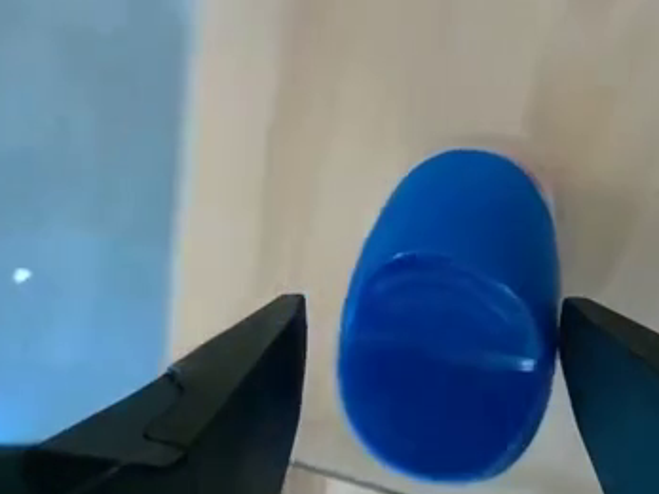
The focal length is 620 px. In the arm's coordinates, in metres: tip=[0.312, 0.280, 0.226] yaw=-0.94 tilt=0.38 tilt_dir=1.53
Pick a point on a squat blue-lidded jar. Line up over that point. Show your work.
Squat blue-lidded jar: at (447, 320)
Where the gripper would land: (446, 327)
Gap right in the picture ~ 0.003 m
Gap up in the picture ~ 0.006 m
Picture right, in the arm's axes = (cos(yaw), sin(yaw)) = (cos(-0.94), sin(-0.94)) = (0.590, -0.808)
Picture up, in the arm's axes = (-sin(yaw), cos(yaw)) = (0.808, 0.590)
Move = gap right * picture right + gap up * picture up = 0.003 * (0.590, -0.808) + 0.006 * (0.808, 0.590) = (0.007, 0.001) m
New position = tip + move = (0.312, 0.280) + (0.007, 0.001) = (0.319, 0.281) m
Length of the move = sqrt(0.007**2 + 0.001**2) = 0.007 m
Lined up before the move (within 0.02 m)? 0.007 < 0.02, so yes
